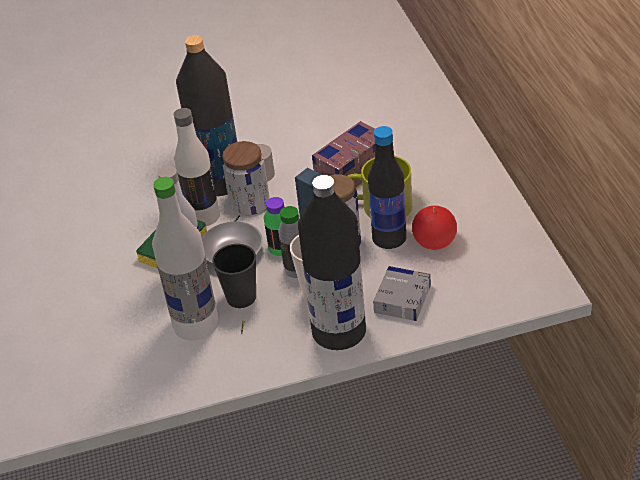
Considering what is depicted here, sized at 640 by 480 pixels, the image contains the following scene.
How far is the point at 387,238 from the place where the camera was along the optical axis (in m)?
1.946

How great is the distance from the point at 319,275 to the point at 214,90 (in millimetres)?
439

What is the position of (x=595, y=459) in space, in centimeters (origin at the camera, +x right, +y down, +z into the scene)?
(55.9, 44.5, 231.5)

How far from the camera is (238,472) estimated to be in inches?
98.83

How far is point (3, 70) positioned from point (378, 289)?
1092 millimetres

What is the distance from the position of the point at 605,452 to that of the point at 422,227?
0.678 m

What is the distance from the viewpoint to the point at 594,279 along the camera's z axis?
2078 mm

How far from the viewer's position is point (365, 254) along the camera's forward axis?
77.07 inches

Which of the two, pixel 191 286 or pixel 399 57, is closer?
pixel 191 286

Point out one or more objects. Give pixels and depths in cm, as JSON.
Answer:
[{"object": "jar", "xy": [245, 178], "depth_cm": 199.1}]

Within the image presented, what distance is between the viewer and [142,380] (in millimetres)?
1791

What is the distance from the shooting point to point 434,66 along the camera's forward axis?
2.348 meters

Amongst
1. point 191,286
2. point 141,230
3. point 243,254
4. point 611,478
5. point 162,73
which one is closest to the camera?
point 191,286

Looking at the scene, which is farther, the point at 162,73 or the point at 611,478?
the point at 162,73

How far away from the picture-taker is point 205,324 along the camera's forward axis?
1830mm

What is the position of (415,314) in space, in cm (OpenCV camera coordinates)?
(15.3, 11.9, 182.3)

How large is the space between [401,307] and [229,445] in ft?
2.913

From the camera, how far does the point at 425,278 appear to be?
186.4cm
